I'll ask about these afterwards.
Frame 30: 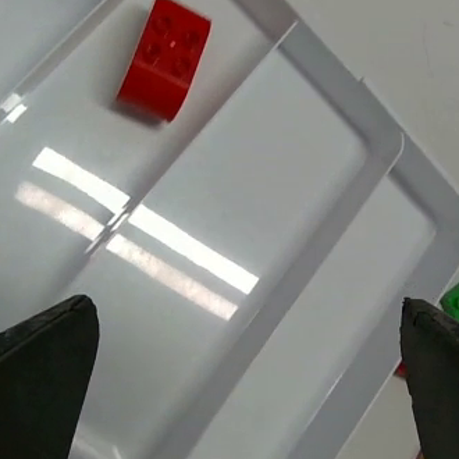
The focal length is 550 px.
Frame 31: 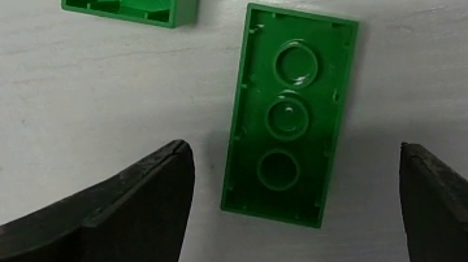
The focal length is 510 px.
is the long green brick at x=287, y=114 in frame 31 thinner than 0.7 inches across No
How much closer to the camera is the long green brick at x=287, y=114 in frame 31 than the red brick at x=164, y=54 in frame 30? 5.0 inches
